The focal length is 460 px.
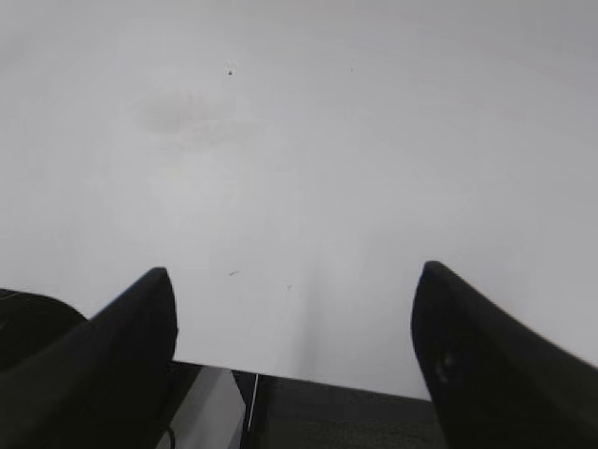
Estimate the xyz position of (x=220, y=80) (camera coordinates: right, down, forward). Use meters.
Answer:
(-0.047, -0.073, 0.266)

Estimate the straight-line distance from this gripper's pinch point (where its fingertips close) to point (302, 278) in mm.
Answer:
135

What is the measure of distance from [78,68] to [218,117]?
86 millimetres

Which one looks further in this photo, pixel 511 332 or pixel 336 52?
pixel 336 52

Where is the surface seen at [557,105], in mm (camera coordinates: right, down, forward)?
(146, -58, 263)

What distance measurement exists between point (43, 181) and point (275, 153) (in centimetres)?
13.1

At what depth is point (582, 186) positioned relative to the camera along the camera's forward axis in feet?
0.850

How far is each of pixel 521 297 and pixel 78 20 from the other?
29.7 cm

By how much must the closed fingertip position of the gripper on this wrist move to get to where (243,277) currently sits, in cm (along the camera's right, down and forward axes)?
(-3.1, 1.3, 13.5)

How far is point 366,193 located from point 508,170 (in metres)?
0.081

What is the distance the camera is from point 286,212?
259 millimetres

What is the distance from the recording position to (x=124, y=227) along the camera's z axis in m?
0.258

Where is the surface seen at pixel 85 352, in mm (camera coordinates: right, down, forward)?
(-38, 25, 81)

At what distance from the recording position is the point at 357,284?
0.255 meters

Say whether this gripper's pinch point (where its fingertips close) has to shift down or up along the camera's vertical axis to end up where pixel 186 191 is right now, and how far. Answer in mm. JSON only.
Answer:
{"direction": "up", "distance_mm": 35}

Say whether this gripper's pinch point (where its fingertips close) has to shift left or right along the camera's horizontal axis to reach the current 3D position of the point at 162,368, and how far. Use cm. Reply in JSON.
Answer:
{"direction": "left", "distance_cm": 3.2}

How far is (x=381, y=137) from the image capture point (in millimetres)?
262

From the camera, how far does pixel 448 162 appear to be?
26.1 centimetres

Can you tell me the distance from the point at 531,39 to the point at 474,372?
0.792ft

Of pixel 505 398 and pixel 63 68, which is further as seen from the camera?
pixel 63 68

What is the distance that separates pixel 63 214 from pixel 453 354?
0.765 ft

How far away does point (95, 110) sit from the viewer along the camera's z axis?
26.4cm

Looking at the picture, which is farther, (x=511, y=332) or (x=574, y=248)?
(x=574, y=248)

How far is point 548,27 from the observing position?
267 mm

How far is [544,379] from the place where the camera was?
71 mm
